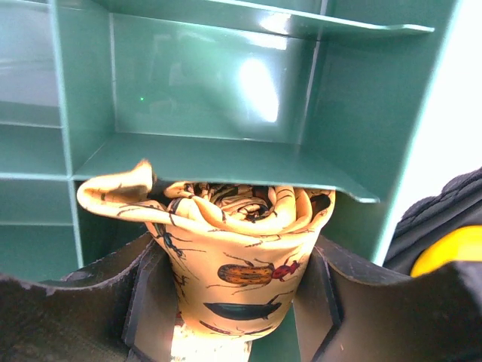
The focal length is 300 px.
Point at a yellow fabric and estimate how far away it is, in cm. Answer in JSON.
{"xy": [238, 241], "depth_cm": 7.7}
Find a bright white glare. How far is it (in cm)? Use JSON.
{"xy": [254, 77], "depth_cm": 16.2}
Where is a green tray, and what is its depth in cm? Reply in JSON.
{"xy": [268, 92], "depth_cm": 16.6}
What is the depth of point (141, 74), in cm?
15.1
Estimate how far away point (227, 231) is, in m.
0.079
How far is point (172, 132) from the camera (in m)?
0.165
